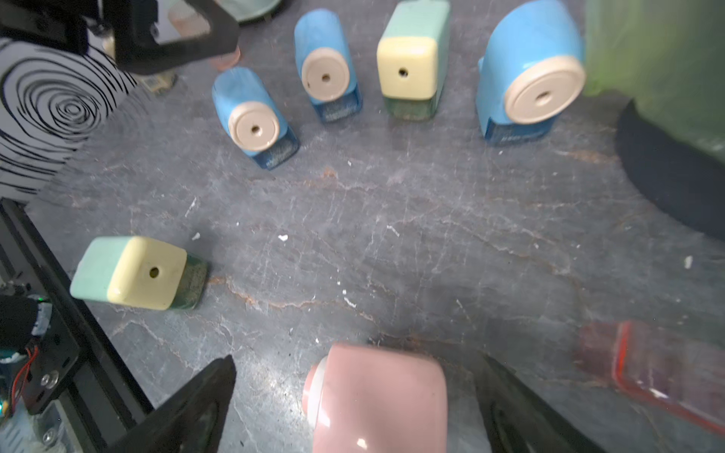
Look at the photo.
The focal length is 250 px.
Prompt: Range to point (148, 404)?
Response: 24.1 centimeters

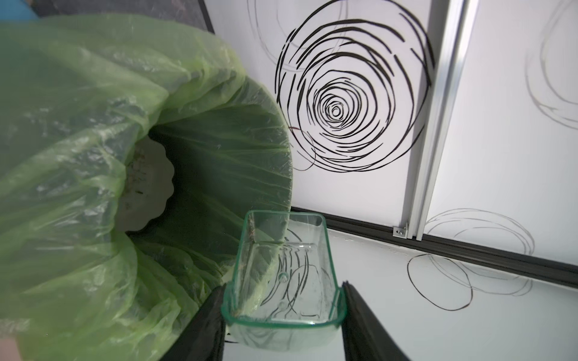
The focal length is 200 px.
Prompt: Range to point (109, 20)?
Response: 14.4 centimeters

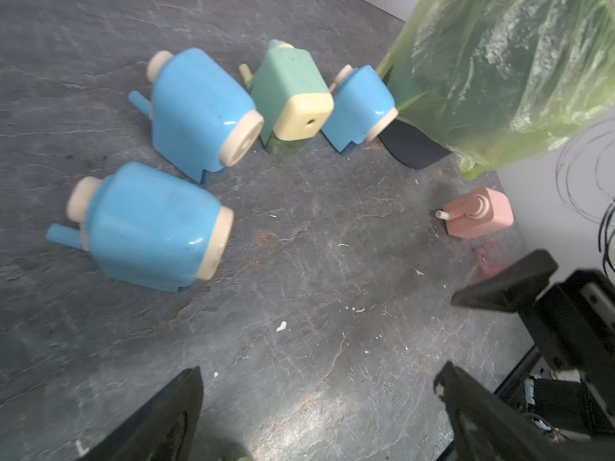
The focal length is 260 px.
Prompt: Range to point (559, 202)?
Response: 55.6 centimeters

